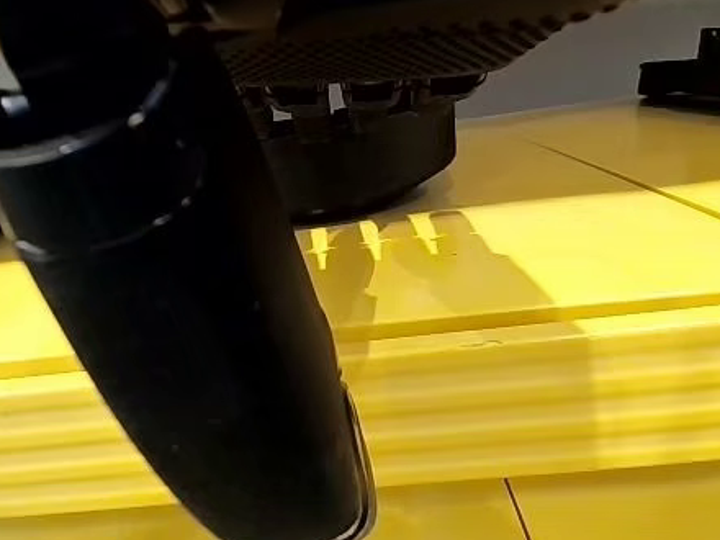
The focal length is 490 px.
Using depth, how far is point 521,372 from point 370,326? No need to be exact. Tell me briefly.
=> ~3 centimeters
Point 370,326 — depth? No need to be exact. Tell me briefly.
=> The depth is 11 centimeters.
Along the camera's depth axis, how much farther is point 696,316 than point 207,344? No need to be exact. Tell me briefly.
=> Something like 5 centimeters.
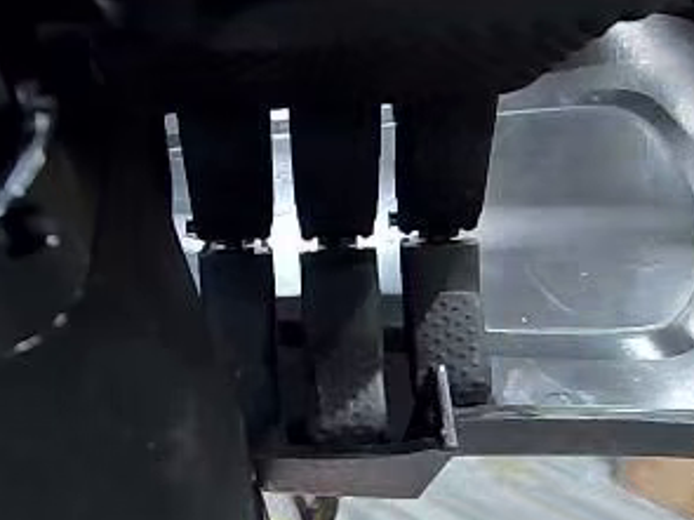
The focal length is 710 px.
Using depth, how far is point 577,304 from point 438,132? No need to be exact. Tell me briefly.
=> ~7 centimeters
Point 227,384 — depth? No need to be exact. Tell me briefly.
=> The depth is 8 centimeters.
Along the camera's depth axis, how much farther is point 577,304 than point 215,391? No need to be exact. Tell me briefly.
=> Something like 8 centimeters.
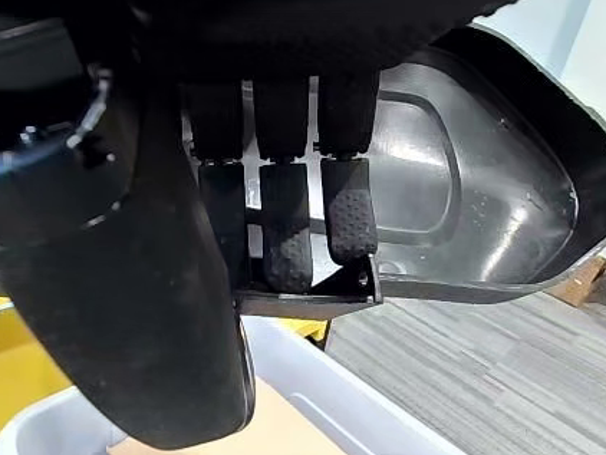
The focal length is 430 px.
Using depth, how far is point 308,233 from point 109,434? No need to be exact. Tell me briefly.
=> ~55 centimeters
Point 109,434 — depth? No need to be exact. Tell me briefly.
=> The depth is 52 centimeters.
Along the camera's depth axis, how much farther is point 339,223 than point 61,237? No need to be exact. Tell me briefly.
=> Something like 6 centimeters.
